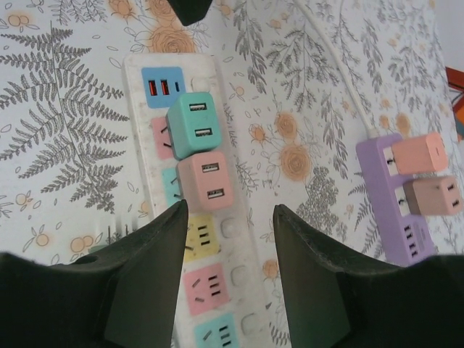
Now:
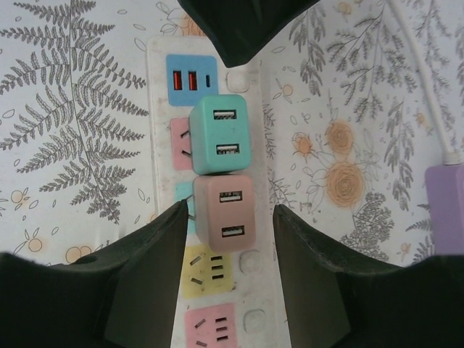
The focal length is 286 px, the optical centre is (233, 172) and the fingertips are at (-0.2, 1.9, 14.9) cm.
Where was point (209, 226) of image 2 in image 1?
[197, 192]
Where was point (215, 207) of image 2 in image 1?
[200, 176]
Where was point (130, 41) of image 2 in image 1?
[105, 60]
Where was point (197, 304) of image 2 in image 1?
[192, 267]
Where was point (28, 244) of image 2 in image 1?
[36, 240]
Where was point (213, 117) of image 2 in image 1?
[189, 110]
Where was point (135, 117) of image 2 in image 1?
[117, 123]
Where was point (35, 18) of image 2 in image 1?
[21, 46]
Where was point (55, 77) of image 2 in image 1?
[44, 94]
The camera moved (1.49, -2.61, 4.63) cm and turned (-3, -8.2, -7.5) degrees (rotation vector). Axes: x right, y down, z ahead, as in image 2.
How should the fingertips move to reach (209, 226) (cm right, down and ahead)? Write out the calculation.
Match in image 1: (197, 192)
Lens distortion: small
Corrected for the turn = (197, 192) rotated by (3, 8.2, 7.5) degrees = (237, 175)
Shift in y = 175 - 226 = -51 px
Pixels from centre = 175 - 172 = 3 px
Depth = (focal length * move down - pixels from centre * move ahead) / shift = (286 * (-2.61) - 3 * 4.63) / (-51) = (-746.46 - 13.89) / (-51) = -760.35 / (-51) = 14.9 cm
Right of the camera = (x - centre x) * depth / focal length = (209 - 233) * 14.9 / 286 = -1.3 cm
Down from the camera = (y - centre y) * depth / focal length = (226 - 172) * 14.9 / 286 = 2.8 cm
Offset = (right, down, depth) - fingertips = (-1.3, 2.8, 14.9) - (-0.2, 1.9, 14.9) = (-1.1, 0.9, 0.0) cm
Is that point where the fingertips would close? yes
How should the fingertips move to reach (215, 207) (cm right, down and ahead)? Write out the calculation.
Match in image 1: (200, 176)
Lens distortion: small
Corrected for the turn = (200, 176) rotated by (3, 8.2, 7.5) degrees = (242, 159)
Shift in y = 159 - 207 = -48 px
Pixels from centre = 159 - 172 = -13 px
Depth = (focal length * move down - pixels from centre * move ahead) / shift = (286 * (-2.61) - (-13) * 4.63) / (-48) = (-746.46 - (-60.19)) / (-48) = -686.27 / (-48) = 14.3 cm
Right of the camera = (x - centre x) * depth / focal length = (215 - 233) * 14.3 / 286 = -0.9 cm
Down from the camera = (y - centre y) * depth / focal length = (207 - 172) * 14.3 / 286 = 1.8 cm
Offset = (right, down, depth) - fingertips = (-0.9, 1.8, 14.3) - (-0.2, 1.9, 14.9) = (-0.7, -0.1, -0.6) cm
Is that point where the fingertips would close? yes
